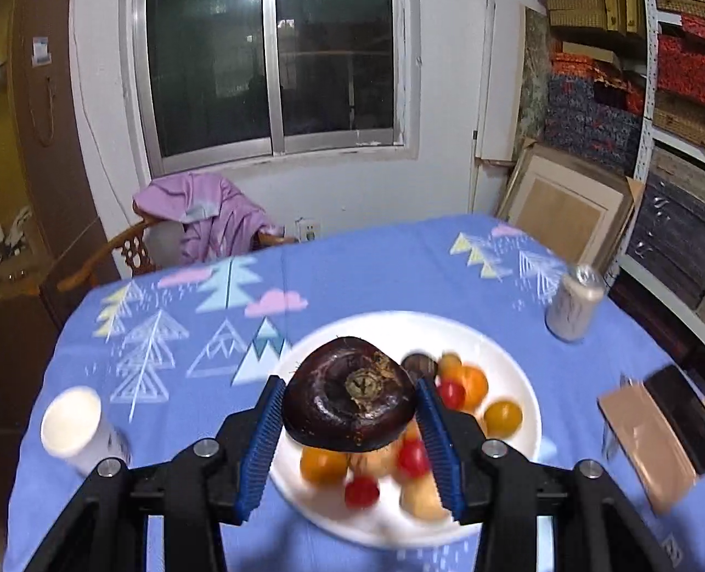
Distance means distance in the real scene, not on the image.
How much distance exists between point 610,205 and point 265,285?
119.7cm

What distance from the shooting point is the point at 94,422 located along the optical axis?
0.203 metres

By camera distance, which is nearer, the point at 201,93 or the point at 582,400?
the point at 582,400

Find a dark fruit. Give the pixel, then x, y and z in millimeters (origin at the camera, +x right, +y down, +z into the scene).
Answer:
[349, 395], at (-1, 36, 107)

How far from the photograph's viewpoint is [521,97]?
1265mm

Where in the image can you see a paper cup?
(75, 428)

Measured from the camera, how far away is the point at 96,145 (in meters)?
0.948

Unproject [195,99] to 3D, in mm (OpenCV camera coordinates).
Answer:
(-642, -780, 1133)

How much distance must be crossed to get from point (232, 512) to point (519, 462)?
6.9 centimetres

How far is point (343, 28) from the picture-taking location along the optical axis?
110.8 centimetres

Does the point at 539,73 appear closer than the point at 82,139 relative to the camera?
No

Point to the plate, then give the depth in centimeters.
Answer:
[525,395], 28.3 centimeters

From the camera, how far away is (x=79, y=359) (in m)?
0.356

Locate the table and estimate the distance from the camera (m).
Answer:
(355,269), 0.524 m

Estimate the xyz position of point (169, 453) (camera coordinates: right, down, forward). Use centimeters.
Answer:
(-18.0, 16.3, 26.6)

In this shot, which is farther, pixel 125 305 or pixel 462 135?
pixel 462 135

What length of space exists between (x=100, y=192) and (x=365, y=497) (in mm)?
1433

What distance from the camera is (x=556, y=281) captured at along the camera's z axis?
1.592ft

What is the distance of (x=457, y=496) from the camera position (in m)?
0.065

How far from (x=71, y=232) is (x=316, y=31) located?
3.995 feet

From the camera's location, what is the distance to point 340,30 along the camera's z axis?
3.656ft

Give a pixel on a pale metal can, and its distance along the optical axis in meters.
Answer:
[574, 302], 0.353 meters
